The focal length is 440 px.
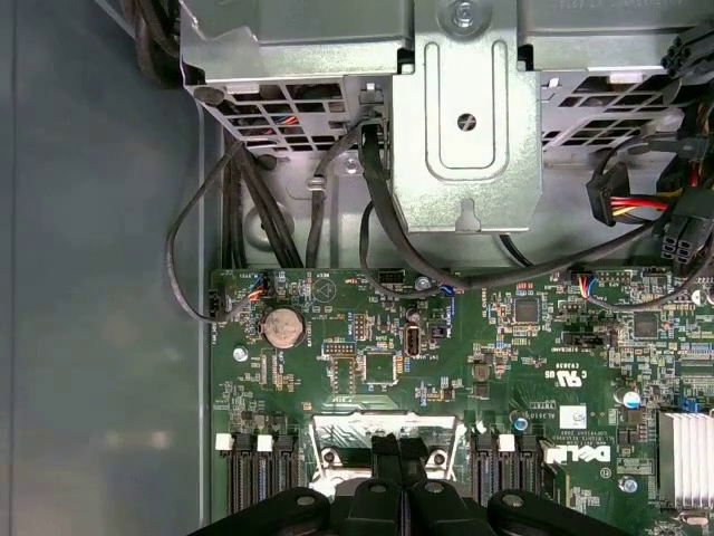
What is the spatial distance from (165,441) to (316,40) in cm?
17.1

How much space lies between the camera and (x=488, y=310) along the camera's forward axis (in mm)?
222

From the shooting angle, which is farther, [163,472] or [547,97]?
[163,472]

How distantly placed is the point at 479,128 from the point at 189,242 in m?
0.14

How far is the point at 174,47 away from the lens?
159mm

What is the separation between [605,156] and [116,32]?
0.23m

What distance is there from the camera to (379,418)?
17.6cm

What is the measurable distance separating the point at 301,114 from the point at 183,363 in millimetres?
125

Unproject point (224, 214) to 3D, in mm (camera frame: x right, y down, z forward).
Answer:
(-73, -33, 244)

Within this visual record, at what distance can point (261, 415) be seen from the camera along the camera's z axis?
22.5 centimetres

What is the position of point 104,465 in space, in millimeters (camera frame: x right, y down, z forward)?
(-85, 64, 147)

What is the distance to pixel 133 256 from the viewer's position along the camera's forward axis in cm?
16.5

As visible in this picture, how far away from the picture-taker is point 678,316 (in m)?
0.22

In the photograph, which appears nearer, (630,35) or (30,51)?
(30,51)

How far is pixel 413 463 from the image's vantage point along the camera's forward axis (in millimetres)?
132

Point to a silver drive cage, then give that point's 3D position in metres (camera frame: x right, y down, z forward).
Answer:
(462, 111), at (0.034, -0.053, 0.143)

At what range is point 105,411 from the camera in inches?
5.81

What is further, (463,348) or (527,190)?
(463,348)
